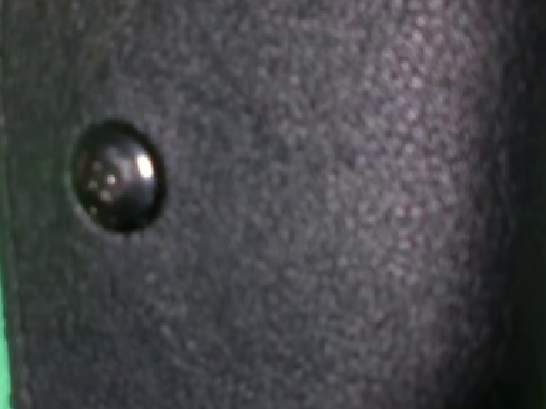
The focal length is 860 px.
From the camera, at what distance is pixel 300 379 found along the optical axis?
7.0 cm

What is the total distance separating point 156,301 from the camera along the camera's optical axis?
0.233ft

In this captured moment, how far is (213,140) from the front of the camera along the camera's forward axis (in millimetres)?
68

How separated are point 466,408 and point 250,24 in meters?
0.034

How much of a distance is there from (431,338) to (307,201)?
0.047 feet

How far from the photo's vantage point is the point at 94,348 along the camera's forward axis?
7.3 cm

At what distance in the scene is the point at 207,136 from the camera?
0.068 metres

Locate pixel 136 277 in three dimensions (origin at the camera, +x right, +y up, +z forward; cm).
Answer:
(-1.1, -0.6, 7.1)

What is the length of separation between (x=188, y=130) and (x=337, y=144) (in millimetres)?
12

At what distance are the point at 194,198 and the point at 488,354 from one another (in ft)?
0.085

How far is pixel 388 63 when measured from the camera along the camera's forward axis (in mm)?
65

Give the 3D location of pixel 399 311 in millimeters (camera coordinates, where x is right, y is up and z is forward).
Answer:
(10, -8, 68)

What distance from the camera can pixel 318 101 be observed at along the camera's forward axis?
6.6 cm

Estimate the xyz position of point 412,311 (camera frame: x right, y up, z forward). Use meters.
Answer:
(0.011, -0.008, 0.068)

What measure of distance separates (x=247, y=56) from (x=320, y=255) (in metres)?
0.016

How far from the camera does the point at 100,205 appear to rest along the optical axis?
7.0cm

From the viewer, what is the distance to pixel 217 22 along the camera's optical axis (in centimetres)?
6.7

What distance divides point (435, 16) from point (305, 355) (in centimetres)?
2.8
